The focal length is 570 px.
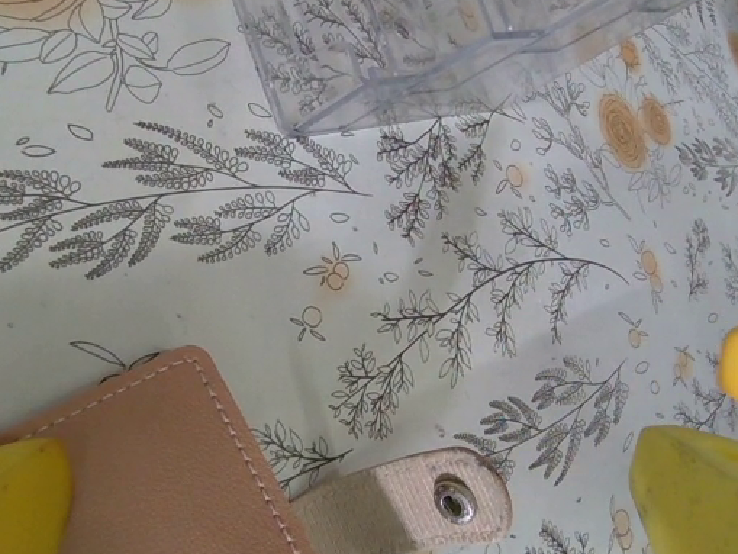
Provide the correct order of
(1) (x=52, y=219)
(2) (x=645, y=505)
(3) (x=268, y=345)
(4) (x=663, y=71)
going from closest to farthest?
1. (2) (x=645, y=505)
2. (1) (x=52, y=219)
3. (3) (x=268, y=345)
4. (4) (x=663, y=71)

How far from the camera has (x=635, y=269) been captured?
0.256 metres

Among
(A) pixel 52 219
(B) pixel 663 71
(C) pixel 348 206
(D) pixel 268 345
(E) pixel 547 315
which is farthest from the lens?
(B) pixel 663 71

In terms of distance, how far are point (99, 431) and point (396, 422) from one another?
0.082 meters

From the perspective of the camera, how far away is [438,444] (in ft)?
0.549

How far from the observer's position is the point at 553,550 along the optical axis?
18.8 centimetres

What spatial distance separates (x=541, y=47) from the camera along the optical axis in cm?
15.9

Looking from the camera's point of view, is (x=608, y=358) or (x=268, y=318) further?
(x=608, y=358)

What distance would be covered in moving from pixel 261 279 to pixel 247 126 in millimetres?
42

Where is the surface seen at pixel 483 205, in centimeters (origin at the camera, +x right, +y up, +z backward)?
(4.0, 2.6, -20.2)

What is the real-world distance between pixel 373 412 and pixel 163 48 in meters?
0.110

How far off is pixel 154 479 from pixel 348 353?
0.208 ft

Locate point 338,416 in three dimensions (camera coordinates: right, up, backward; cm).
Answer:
(-0.8, -3.6, -14.9)

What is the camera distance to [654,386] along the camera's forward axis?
0.805ft

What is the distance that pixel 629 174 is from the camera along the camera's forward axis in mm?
273

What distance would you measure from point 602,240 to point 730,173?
0.545ft

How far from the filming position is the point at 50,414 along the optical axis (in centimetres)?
10.0

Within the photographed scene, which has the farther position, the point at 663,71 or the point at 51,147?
the point at 663,71

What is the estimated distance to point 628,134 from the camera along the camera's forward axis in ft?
0.920

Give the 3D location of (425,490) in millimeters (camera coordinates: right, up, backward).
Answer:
(12, -47, -128)

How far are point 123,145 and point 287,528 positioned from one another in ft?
0.300

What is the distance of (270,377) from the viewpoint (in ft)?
0.455

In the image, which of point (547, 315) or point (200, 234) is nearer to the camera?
point (200, 234)
